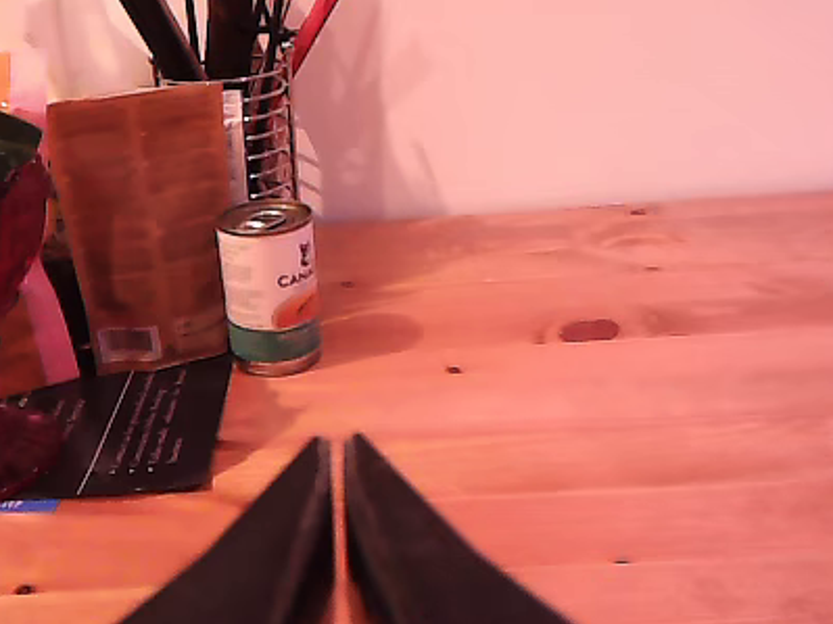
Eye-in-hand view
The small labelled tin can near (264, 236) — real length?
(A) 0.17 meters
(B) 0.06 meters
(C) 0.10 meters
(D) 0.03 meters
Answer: C
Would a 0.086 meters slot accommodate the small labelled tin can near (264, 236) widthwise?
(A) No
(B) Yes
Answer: B
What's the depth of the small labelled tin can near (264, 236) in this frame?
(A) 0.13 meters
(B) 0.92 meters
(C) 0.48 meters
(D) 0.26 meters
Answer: C
